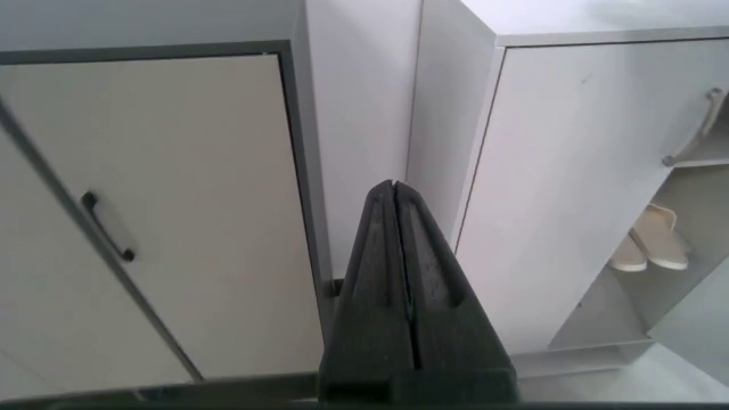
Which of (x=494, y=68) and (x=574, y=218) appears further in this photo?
(x=574, y=218)

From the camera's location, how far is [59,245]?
1.340 ft

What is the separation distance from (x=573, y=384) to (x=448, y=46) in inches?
30.32

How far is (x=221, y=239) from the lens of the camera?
0.43 meters

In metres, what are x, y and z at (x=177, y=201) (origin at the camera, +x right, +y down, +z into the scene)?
(-0.193, -0.010, 0.383)

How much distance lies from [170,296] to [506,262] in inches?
17.90

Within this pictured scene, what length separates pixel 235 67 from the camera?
11.72 inches

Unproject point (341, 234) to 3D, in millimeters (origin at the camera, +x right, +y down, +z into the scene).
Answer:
(-48, 51, 812)

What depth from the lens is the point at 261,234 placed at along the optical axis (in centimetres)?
42.7

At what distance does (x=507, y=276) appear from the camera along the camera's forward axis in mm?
531

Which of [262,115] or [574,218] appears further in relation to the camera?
[574,218]

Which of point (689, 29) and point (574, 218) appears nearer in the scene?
point (689, 29)

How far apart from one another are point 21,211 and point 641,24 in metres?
0.61

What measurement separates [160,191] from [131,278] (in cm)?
15.8

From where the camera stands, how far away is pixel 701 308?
24.59 inches

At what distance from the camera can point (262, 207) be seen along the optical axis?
400 mm

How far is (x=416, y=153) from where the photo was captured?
24.42 inches
